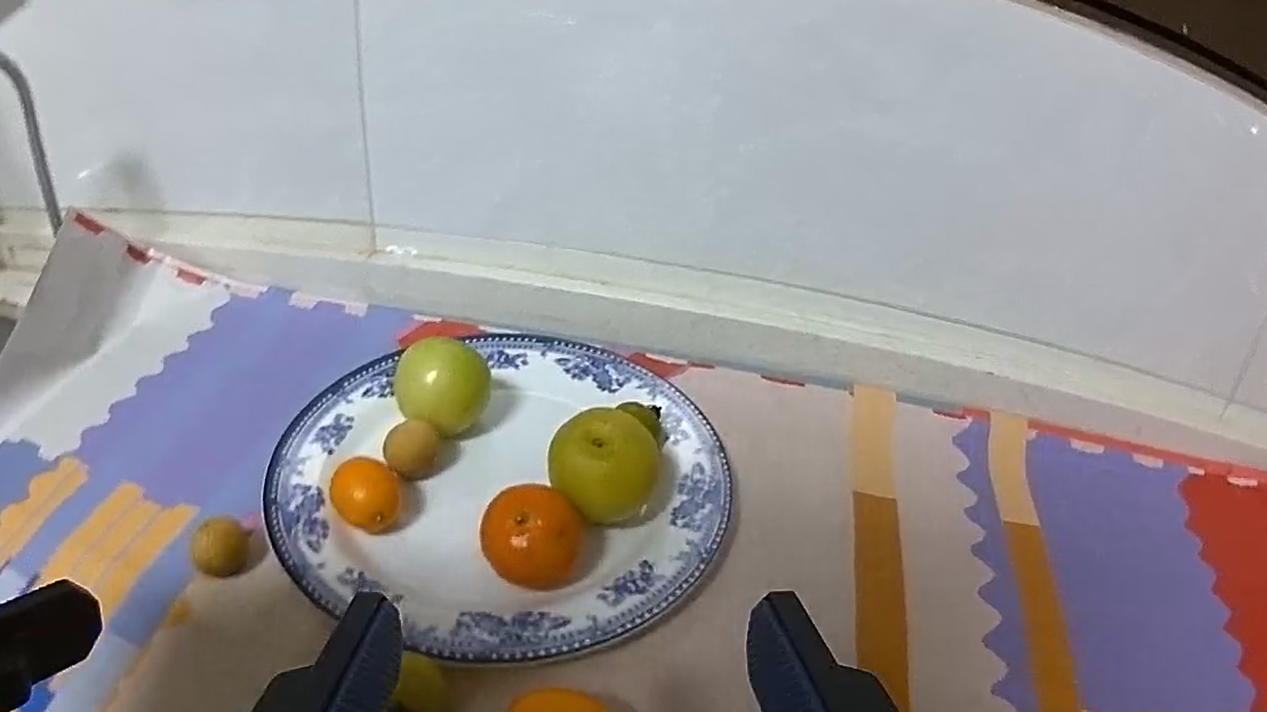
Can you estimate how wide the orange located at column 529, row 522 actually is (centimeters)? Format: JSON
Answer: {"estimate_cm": 3.9}
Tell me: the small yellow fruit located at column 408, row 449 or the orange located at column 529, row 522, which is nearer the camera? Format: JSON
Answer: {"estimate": "orange"}
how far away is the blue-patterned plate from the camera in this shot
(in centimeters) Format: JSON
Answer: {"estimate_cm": 28.6}
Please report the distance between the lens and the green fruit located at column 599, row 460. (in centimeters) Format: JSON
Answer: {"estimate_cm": 28.7}
